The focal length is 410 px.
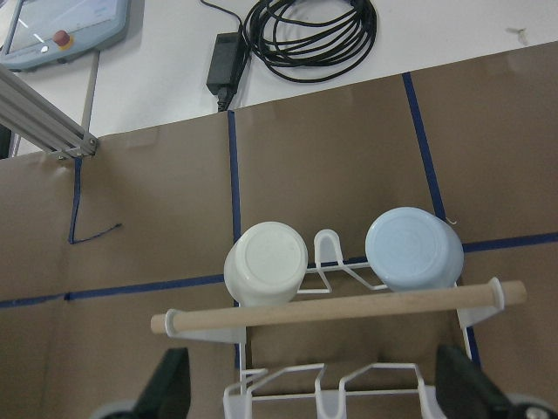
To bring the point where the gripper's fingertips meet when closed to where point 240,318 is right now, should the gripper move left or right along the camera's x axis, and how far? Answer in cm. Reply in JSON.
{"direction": "left", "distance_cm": 4.0}

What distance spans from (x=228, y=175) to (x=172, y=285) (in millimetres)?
155

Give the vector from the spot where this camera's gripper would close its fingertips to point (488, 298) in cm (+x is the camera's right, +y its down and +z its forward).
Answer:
(11.3, -0.4, 8.4)

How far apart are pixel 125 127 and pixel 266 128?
0.998 ft

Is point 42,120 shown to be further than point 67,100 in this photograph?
No

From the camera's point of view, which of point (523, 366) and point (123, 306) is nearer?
point (523, 366)

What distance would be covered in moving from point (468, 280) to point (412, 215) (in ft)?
0.556

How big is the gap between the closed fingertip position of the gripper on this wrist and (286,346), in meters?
0.289

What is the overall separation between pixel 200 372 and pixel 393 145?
1.124 feet

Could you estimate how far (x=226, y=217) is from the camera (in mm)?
509

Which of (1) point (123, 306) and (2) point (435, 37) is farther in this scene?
(2) point (435, 37)

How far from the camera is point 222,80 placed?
25.49 inches

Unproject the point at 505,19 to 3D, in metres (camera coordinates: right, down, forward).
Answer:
(0.329, -0.278, 0.591)

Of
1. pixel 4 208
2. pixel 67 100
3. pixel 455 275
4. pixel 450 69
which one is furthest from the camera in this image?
pixel 67 100

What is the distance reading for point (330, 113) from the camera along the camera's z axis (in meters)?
0.523

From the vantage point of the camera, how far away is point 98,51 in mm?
794

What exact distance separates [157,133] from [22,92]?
6.65 inches

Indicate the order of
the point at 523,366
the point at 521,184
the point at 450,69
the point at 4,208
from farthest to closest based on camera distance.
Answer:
the point at 4,208
the point at 450,69
the point at 521,184
the point at 523,366

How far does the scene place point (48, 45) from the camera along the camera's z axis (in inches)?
31.24

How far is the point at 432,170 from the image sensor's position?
46.3 cm

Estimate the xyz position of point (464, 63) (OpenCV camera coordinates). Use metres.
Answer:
(0.226, -0.180, 0.499)

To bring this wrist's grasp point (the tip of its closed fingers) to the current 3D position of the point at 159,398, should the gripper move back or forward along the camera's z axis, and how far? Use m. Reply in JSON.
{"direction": "back", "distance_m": 0.048}

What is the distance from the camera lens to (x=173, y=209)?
0.533 m

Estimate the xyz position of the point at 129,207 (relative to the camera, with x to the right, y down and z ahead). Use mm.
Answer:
(-206, -3, 552)

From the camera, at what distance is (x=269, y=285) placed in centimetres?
30.6

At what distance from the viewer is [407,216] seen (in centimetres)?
29.3

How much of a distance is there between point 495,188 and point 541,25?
30.9 cm
